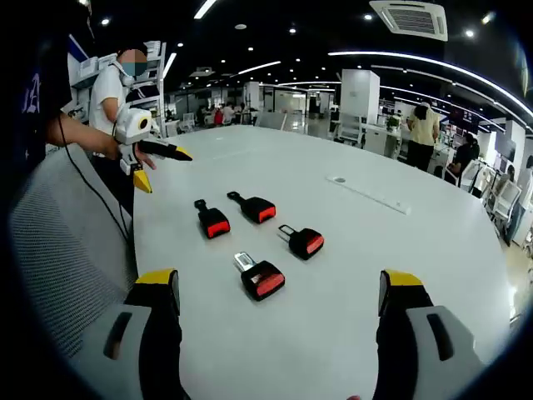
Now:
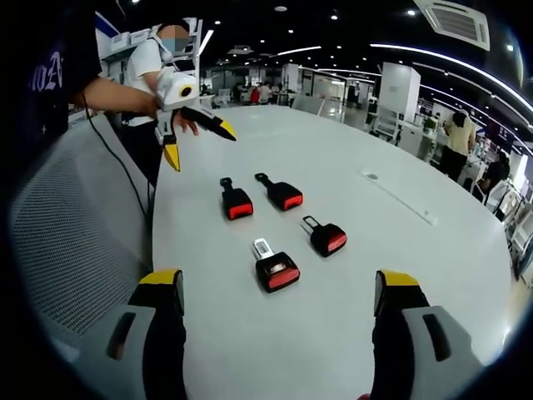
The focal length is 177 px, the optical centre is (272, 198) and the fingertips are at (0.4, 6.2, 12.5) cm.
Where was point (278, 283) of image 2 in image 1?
[266, 290]
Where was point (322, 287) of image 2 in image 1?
[309, 288]
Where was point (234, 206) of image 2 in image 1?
[211, 225]
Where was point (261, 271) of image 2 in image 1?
[248, 281]
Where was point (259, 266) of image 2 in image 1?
[244, 276]
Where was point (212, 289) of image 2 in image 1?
[202, 305]
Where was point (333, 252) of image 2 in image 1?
[313, 254]
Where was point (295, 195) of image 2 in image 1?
[268, 207]
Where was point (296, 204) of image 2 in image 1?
[269, 216]
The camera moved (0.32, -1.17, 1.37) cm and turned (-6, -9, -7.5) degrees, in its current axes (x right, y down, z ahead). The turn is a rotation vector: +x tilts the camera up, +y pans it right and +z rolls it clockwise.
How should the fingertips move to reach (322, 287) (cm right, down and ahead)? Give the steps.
Match in image 1: (309, 288)
Lens distortion: too large to triangulate
Depth by eye ~ 23.1 cm
Right of the camera ~ 7.4 cm
Down from the camera ~ 13.2 cm
From the fingertips = (right, down, depth) - fingertips = (7.4, 13.2, 23.1) - (0.4, 6.2, 12.5) = (7.0, 7.0, 10.6) cm
If I closed now, would that point be between the fingertips? no
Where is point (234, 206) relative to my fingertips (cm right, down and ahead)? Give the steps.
Match in image 1: (211, 225)
Lens distortion: small
Corrected for the turn = (211, 225) rotated by (6, 9, 7.5) degrees = (239, 200)
Shift in y = 200 - 206 = -6 px, too small to triangulate
Depth by eye ~ 32.8 cm
Right of the camera ~ -7.2 cm
Down from the camera ~ 1.4 cm
From the fingertips = (right, down, depth) - fingertips = (-7.2, 1.4, 32.8) - (0.4, 6.2, 12.5) = (-7.6, -4.8, 20.3) cm
If I closed now, would that point be between the fingertips? no
